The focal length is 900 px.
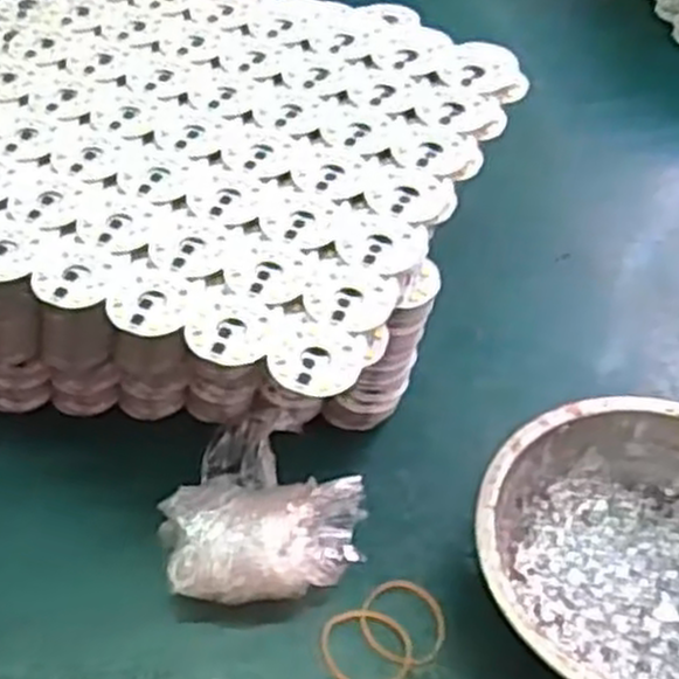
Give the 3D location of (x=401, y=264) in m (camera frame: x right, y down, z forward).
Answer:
(0.021, -0.026, 0.334)

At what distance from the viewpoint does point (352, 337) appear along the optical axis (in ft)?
1.013

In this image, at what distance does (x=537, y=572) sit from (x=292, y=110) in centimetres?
21.2

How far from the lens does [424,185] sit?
0.364m

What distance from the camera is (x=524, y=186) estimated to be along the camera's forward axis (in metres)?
0.499

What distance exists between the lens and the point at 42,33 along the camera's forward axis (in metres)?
0.414

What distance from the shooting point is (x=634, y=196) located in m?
0.504

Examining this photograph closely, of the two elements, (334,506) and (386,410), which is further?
(386,410)

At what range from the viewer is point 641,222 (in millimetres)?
496

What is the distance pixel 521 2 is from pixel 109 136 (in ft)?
1.215

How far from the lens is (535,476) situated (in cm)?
36.6

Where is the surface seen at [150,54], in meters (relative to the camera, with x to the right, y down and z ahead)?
(-0.086, -0.127, 0.409)

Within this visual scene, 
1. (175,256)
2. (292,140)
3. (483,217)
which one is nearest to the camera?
(175,256)

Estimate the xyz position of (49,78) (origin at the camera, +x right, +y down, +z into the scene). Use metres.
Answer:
(-0.127, -0.113, 0.391)

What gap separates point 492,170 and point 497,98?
3.66 inches

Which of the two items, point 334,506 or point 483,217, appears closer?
point 334,506

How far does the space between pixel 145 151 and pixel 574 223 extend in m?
0.235

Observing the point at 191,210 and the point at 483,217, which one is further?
the point at 483,217

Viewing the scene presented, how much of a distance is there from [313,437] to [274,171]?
114 millimetres

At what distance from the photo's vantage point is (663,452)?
0.376 meters

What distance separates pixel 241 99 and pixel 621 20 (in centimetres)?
34.1

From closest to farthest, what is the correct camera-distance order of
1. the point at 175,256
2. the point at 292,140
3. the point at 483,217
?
the point at 175,256 → the point at 292,140 → the point at 483,217

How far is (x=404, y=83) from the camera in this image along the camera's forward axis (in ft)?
1.337
